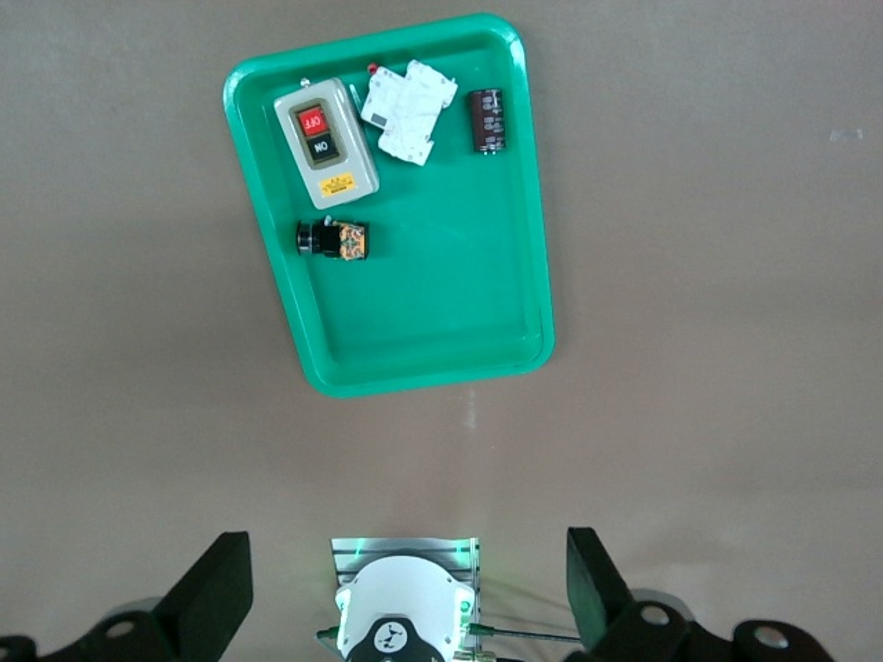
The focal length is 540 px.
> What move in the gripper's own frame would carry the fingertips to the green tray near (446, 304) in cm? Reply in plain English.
To get to the green tray near (446, 304): 1.0 cm right, 6.2 cm up and 40.0 cm forward.
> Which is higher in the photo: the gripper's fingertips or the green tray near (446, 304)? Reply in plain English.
The green tray near (446, 304) is higher in the photo.
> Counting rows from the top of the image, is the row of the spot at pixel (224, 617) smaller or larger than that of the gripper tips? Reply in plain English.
The row number is larger for the spot at pixel (224, 617).
